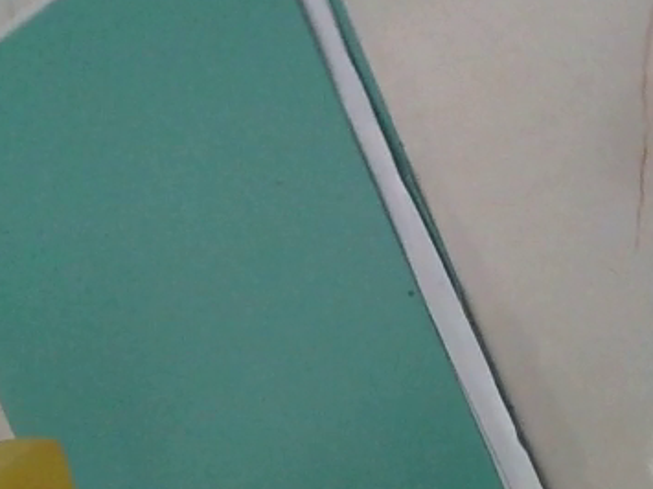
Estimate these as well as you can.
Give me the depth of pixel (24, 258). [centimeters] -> The camera is 34.7 centimeters from pixel (24, 258).
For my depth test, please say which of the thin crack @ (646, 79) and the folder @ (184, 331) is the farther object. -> I'd go with the folder.
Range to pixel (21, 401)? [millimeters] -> Looks like 383 millimeters.
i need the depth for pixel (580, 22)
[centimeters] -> Roughly 17.8 centimeters.
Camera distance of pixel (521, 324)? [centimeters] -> About 21.2 centimeters from the camera.
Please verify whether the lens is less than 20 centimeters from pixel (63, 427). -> No.
